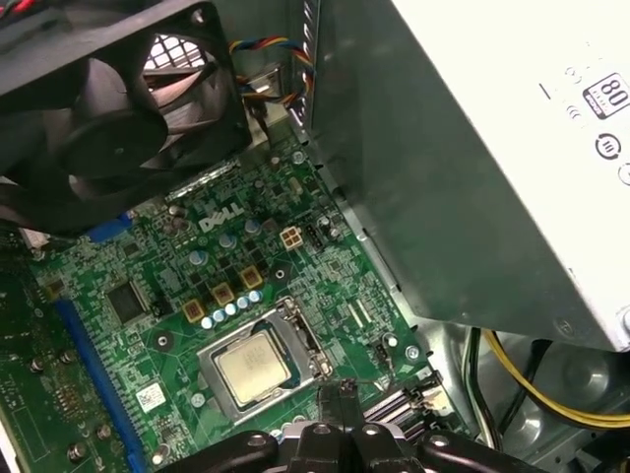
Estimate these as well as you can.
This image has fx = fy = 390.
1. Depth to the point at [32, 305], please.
Roughly 18.8 cm from the viewpoint.
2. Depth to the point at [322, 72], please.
Roughly 16.6 cm from the viewpoint.
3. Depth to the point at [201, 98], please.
Roughly 16.4 cm from the viewpoint.
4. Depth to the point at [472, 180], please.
Roughly 10.4 cm from the viewpoint.
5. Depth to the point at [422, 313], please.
Roughly 21.6 cm from the viewpoint.
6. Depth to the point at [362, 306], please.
Roughly 22.6 cm from the viewpoint.
